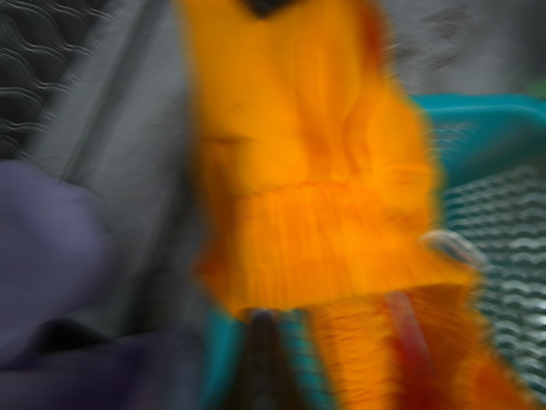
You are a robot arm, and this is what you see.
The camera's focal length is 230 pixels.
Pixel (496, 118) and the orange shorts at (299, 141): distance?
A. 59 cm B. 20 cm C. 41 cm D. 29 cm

B. 20 cm

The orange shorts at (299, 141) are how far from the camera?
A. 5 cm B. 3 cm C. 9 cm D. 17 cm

C. 9 cm

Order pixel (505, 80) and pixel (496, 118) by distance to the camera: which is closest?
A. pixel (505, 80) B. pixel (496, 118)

B. pixel (496, 118)

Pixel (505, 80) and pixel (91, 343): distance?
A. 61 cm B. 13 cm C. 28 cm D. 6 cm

A. 61 cm

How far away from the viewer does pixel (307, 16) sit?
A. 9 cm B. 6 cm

A. 9 cm

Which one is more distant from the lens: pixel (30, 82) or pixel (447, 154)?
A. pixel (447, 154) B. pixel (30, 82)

B. pixel (30, 82)

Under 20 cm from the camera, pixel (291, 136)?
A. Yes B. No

A. Yes

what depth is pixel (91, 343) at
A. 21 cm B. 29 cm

B. 29 cm

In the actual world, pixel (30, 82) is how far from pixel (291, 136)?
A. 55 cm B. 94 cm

A. 55 cm

